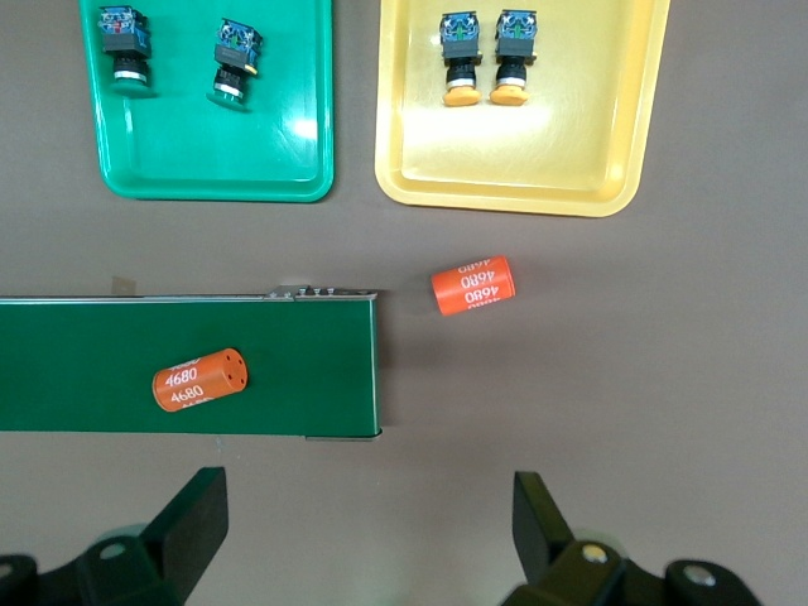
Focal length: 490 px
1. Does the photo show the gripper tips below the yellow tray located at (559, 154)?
Yes.
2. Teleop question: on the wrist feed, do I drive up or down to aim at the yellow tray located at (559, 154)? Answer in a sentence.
Head up to aim at the yellow tray located at (559, 154).
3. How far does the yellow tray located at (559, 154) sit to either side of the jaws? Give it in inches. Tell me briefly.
Around 6.9 inches to the right.
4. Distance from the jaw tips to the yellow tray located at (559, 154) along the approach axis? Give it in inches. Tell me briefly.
14.5 inches ahead.
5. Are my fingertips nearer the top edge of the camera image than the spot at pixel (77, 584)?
Yes.
